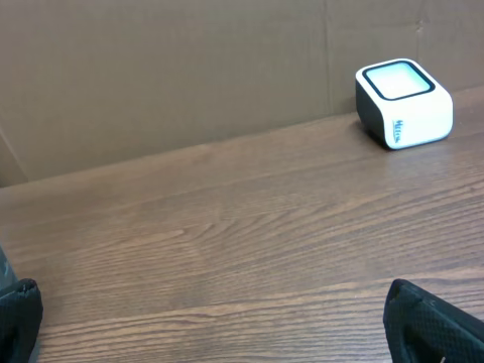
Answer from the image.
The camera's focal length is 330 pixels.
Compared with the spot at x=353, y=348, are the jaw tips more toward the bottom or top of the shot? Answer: top
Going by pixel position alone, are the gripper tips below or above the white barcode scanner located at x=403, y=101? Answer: below
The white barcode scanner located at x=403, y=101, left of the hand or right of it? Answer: right
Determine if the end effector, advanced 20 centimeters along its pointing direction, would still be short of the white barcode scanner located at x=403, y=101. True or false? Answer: true
